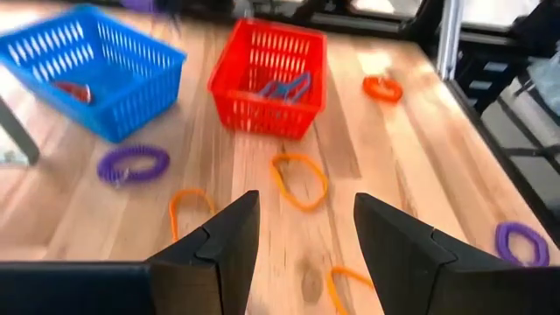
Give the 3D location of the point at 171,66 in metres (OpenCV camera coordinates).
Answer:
(-0.108, -0.093, 0.279)

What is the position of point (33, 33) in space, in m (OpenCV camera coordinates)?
(-0.253, -0.129, 0.287)

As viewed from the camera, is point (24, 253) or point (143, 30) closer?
point (24, 253)

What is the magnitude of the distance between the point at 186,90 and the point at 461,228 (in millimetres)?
334

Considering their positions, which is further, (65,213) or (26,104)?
(26,104)

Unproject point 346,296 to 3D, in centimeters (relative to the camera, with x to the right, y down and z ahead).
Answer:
(4.9, 10.4, 21.7)

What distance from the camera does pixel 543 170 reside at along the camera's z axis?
1534mm

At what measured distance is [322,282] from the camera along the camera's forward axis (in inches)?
8.70

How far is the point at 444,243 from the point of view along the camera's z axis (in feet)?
0.217

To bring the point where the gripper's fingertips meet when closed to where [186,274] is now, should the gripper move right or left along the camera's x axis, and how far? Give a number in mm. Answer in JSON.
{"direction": "left", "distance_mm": 25}

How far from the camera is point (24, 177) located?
0.796 feet

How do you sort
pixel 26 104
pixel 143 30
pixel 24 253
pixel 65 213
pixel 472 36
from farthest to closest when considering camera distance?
1. pixel 472 36
2. pixel 143 30
3. pixel 26 104
4. pixel 65 213
5. pixel 24 253

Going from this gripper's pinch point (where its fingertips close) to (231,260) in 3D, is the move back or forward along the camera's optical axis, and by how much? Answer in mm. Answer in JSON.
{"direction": "back", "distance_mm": 42}

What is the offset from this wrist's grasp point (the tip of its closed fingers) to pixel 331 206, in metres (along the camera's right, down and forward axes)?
(0.036, 0.025, 0.157)

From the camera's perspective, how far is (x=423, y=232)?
0.236ft

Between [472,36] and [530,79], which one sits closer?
[472,36]

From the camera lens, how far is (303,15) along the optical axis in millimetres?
479

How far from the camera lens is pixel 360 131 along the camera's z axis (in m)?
0.342

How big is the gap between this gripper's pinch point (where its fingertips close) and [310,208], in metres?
0.153

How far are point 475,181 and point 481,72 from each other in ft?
1.221

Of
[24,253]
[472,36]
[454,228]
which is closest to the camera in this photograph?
[24,253]

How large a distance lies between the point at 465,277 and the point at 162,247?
21.8 centimetres

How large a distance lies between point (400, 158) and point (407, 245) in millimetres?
272

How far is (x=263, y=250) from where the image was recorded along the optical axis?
0.758ft

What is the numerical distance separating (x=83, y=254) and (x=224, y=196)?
114mm

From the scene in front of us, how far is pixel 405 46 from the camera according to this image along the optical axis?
0.506 metres

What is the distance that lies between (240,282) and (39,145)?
0.954 ft
